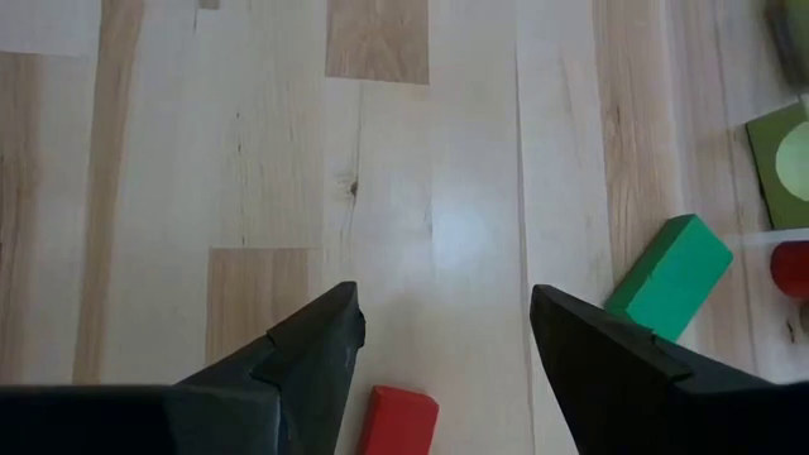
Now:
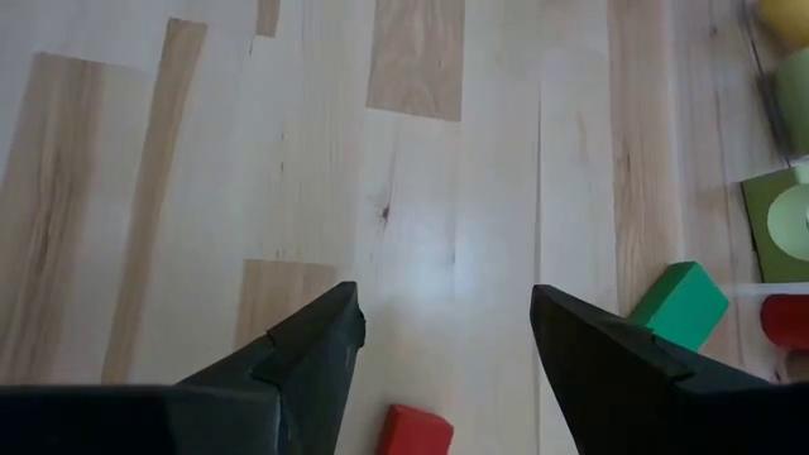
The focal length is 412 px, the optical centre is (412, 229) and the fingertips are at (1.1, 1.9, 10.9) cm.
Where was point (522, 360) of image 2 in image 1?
[511, 335]
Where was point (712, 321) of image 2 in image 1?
[714, 276]
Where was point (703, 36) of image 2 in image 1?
out of view
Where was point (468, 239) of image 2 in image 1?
[446, 209]
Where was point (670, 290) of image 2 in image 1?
[667, 247]
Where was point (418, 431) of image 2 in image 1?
[402, 413]
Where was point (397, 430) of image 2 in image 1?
[380, 413]
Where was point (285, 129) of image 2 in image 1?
[240, 108]
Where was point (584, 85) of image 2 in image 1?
[565, 30]
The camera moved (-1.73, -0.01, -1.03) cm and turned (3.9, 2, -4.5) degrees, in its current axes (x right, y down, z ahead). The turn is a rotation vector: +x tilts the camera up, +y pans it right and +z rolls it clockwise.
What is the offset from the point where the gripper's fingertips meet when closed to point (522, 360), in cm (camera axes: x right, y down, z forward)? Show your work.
Match in image 1: (511, 335)
Lens distortion: small
Corrected for the turn = (511, 335) rotated by (-3.9, -2, 4.5) degrees = (488, 372)
Disparity in x = 488 - 522 = -34 px
Pixels from centre = 488 - 412 = 76 px
Depth = (focal length × move right - pixels from centre × move ahead) / disparity = (412 × (-1.73) - 76 × (-1.03)) / (-34) = (-712.76 - (-78.28)) / (-34) = -634.48 / (-34) = 18.7 cm
Right of the camera = (x - centre x) × depth / focal length = (522 - 412) × 18.7 / 412 = 5.0 cm
Down from the camera = (y - centre y) × depth / focal length = (360 - 229) × 18.7 / 412 = 5.9 cm
From the fingertips = (right, down, depth) - fingertips = (5.0, 5.9, 18.7) - (1.1, 1.9, 10.9) = (3.9, 4.0, 7.8) cm
Between the fingers? no
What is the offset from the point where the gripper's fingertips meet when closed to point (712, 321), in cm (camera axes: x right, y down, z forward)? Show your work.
Match in image 1: (714, 276)
Lens distortion: small
Corrected for the turn = (714, 276) rotated by (-3.9, -2, 4.5) degrees = (690, 326)
Disparity in x = 690 - 712 = -22 px
Pixels from centre = 690 - 412 = 278 px
Depth = (focal length × move right - pixels from centre × move ahead) / disparity = (412 × (-1.73) - 278 × (-1.03)) / (-22) = (-712.76 - (-286.34)) / (-22) = -426.42 / (-22) = 19.4 cm
Right of the camera ≈ 14.3 cm
Down from the camera ≈ 4.4 cm
From the fingertips = (right, down, depth) - fingertips = (14.3, 4.4, 19.4) - (1.1, 1.9, 10.9) = (13.2, 2.5, 8.5) cm
Between the fingers? no
